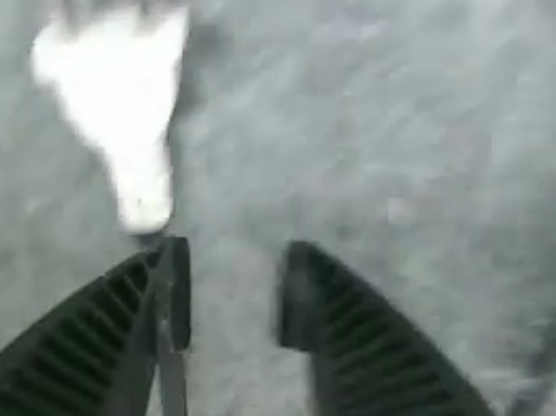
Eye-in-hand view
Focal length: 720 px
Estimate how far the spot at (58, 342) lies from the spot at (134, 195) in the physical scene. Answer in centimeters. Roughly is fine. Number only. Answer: 4
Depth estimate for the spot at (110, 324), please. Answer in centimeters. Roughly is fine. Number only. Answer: 11
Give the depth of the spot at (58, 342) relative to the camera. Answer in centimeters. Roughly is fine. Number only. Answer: 10
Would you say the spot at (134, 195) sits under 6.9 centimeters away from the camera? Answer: no
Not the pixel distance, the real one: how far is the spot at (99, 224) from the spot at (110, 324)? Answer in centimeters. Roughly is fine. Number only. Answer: 4
